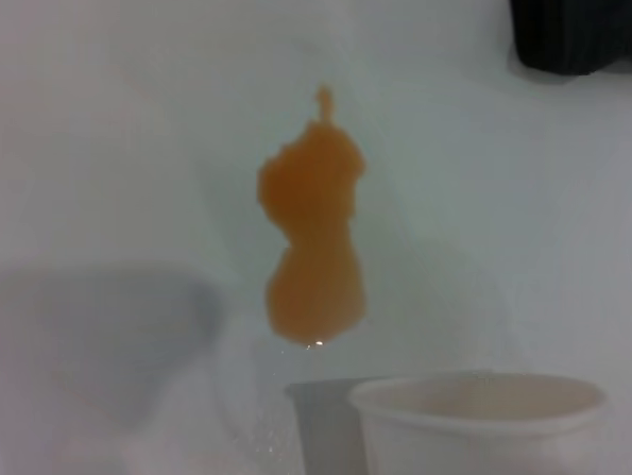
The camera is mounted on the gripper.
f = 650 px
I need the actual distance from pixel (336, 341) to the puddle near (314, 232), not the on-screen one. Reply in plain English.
My estimate is 38 mm.
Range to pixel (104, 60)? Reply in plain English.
Maybe 220 mm.
